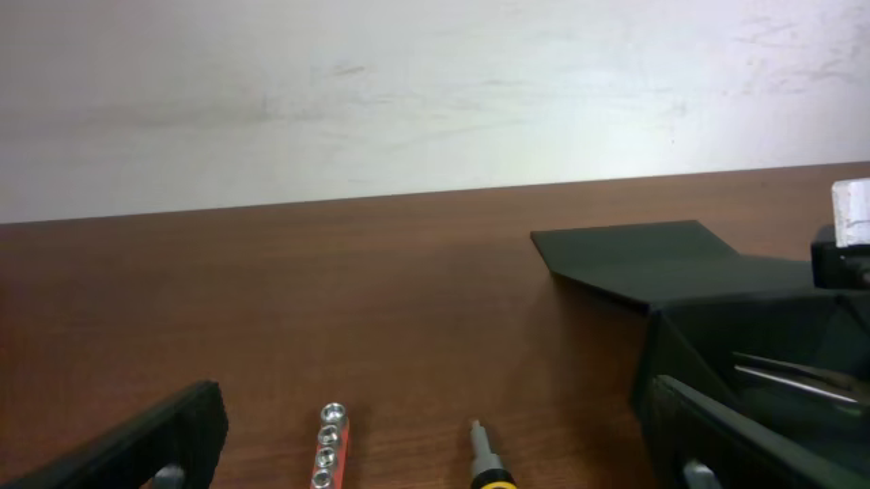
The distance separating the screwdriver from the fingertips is 18 cm.
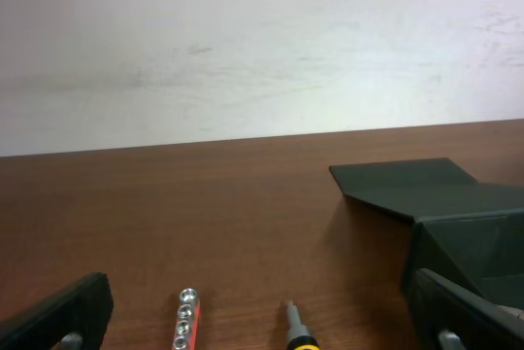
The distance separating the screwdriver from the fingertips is 17 cm.
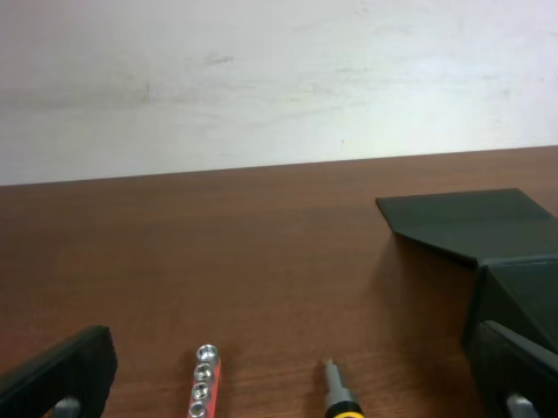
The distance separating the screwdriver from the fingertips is 17 cm.
